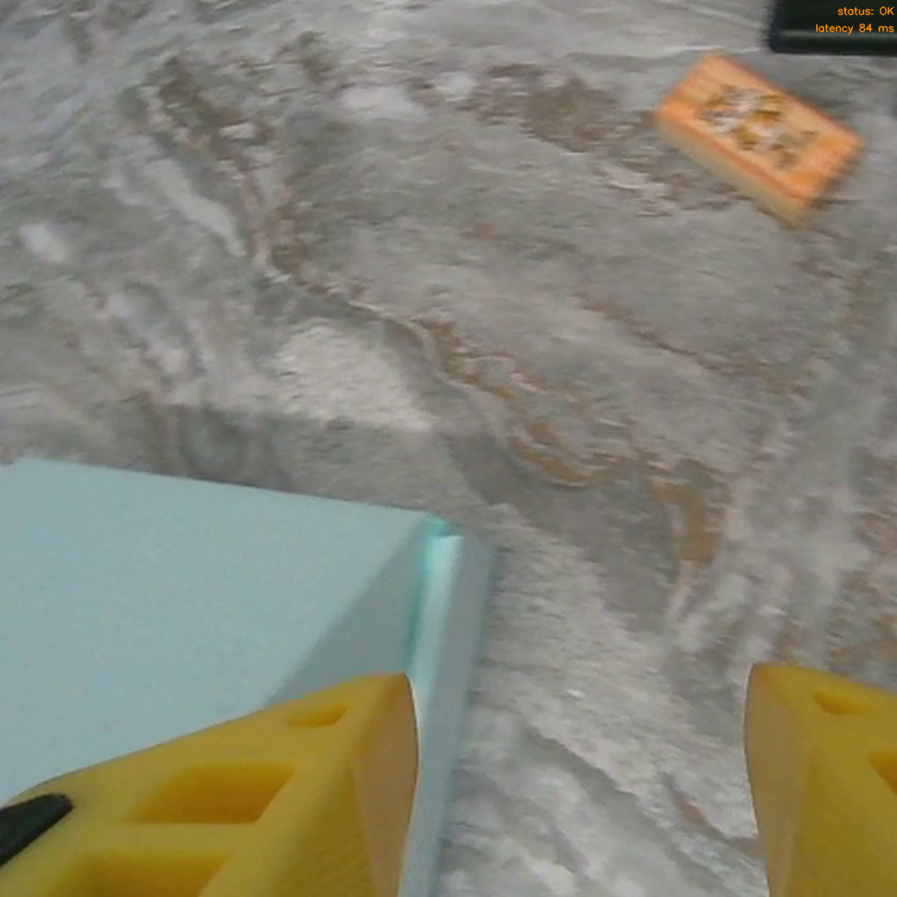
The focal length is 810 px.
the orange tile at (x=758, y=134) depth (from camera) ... 9.7 inches.
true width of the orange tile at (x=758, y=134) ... 1.2 inches.
